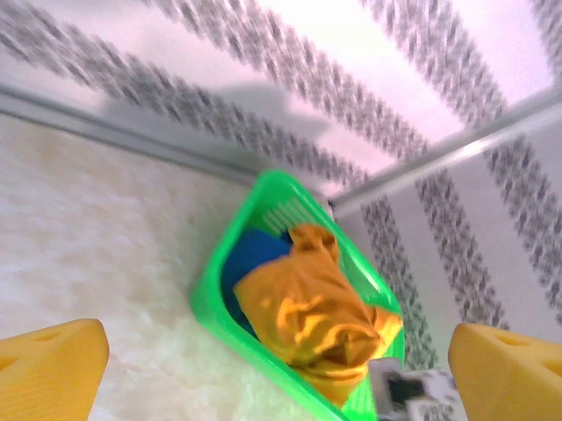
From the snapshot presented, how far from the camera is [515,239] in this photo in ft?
1.906

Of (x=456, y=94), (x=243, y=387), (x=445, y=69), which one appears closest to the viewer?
(x=243, y=387)

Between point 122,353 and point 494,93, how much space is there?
2.086ft

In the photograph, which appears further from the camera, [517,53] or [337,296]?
[517,53]

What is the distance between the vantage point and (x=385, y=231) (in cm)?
74.7

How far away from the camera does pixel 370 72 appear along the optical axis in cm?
46.0

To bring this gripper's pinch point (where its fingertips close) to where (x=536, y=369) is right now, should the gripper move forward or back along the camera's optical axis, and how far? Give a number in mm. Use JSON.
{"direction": "back", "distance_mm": 27}

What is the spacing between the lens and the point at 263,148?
1.923ft

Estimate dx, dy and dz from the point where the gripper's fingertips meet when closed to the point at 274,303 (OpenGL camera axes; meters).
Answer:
(-0.002, -0.067, -0.294)

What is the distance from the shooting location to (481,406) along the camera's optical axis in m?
0.082

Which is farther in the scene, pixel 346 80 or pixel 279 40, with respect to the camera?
pixel 346 80

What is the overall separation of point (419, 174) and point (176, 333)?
0.557m

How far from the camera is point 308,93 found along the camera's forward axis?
1.573 feet

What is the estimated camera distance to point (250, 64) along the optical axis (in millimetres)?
416

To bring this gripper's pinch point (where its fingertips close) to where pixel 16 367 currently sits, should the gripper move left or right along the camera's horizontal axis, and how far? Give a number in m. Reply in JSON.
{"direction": "left", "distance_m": 0.051}

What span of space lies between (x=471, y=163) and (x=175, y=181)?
1.768 feet

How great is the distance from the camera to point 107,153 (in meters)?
0.427

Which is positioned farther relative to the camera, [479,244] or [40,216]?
[479,244]

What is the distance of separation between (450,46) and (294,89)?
0.208 m

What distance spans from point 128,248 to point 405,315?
545 millimetres

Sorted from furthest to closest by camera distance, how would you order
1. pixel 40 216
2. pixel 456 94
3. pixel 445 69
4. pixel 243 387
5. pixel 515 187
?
pixel 515 187 → pixel 456 94 → pixel 445 69 → pixel 243 387 → pixel 40 216

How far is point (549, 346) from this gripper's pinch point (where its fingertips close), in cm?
6.3

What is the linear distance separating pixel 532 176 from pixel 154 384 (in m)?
0.650

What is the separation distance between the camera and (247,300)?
0.395 meters

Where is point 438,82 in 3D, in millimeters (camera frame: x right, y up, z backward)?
(238, 191, -499)

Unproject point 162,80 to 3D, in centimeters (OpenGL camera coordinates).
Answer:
(-13.6, 16.0, -41.3)

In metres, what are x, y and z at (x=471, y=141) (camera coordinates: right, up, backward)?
(0.364, 0.134, -0.637)
